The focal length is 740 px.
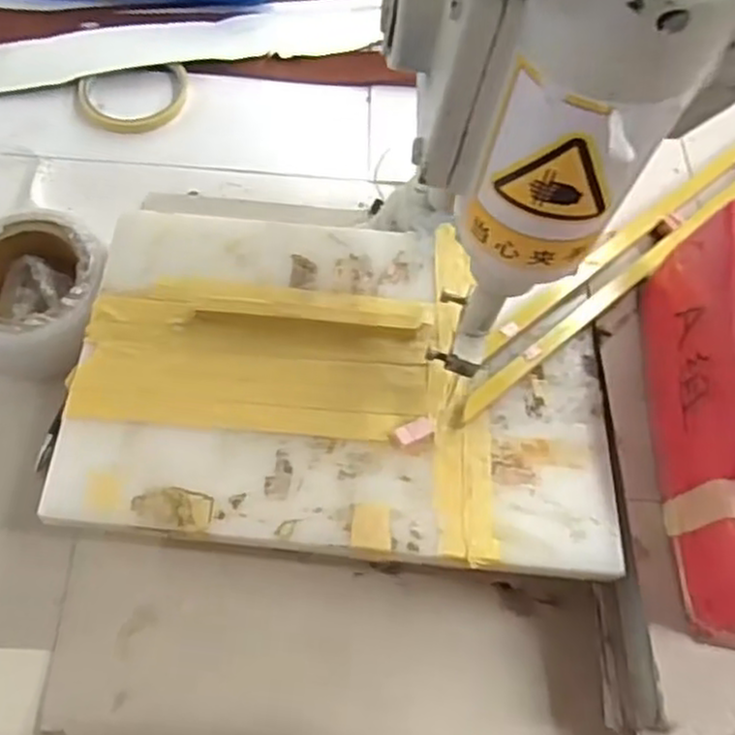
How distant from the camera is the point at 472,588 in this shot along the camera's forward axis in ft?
1.460

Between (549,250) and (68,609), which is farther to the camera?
(68,609)

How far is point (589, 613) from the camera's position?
442 millimetres

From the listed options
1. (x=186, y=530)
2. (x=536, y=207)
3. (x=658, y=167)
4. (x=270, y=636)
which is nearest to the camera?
(x=536, y=207)

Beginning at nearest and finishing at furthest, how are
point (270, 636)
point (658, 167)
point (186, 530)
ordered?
point (186, 530) < point (270, 636) < point (658, 167)

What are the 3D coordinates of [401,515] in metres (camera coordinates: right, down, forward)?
(0.016, 0.075, 0.396)

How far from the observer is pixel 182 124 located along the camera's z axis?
565 mm

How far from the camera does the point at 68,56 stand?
1.862ft

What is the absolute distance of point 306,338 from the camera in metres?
0.429

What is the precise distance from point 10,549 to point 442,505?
246mm

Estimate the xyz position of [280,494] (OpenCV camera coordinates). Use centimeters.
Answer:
(-4.6, 6.6, 39.5)

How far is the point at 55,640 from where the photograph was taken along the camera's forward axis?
40.5 cm

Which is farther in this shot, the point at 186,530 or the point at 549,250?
the point at 186,530

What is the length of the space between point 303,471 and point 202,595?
95 mm

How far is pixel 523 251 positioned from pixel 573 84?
0.081 metres

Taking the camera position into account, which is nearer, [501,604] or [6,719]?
[6,719]

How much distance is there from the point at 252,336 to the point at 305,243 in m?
0.074

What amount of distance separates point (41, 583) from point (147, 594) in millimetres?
60

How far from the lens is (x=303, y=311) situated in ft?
1.427

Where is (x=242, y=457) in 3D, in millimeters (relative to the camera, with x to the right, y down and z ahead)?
(-67, 48, 400)

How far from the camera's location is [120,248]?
0.446 meters

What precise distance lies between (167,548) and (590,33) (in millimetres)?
348

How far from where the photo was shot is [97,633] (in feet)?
1.340
